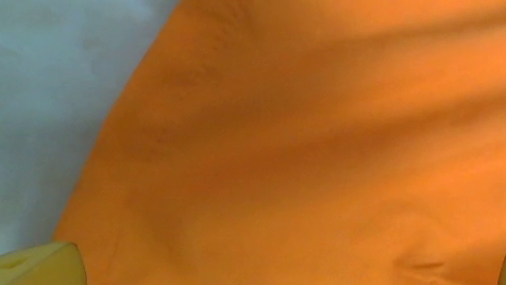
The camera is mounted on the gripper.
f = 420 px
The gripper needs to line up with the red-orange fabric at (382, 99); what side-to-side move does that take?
right: 38 mm
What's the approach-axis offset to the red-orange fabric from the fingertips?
about 94 mm
